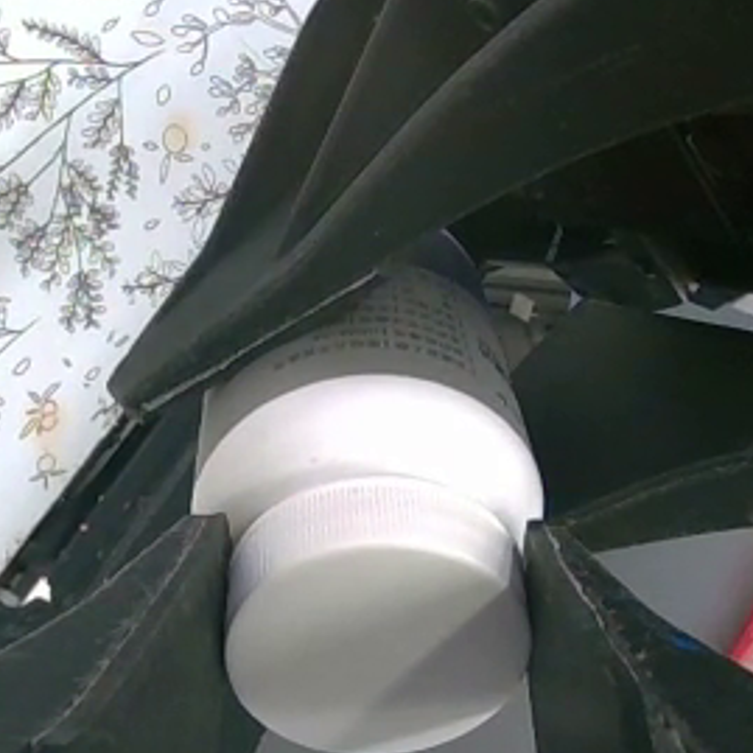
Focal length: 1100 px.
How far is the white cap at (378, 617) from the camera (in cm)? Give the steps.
Physical size ≈ 3.6 cm
Edge pixels: (230, 617), (524, 617)
Apparent size = 524 − 230 = 294 px
Depth = focal length × physical size ÷ apparent size = 1100 × 3.6 ÷ 294 = 13.5 cm
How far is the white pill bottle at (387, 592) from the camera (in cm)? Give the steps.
Physical size ≈ 5.9 cm
Edge pixels: (330, 323), (421, 750)
Apparent size = √((421 − 330)² + (750 − 323)²) = 437 px
Depth = focal length × physical size ÷ apparent size = 1100 × 5.9 ÷ 437 = 14.9 cm
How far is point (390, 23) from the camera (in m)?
0.159
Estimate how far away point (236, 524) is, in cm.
14.4
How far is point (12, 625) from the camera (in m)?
0.332
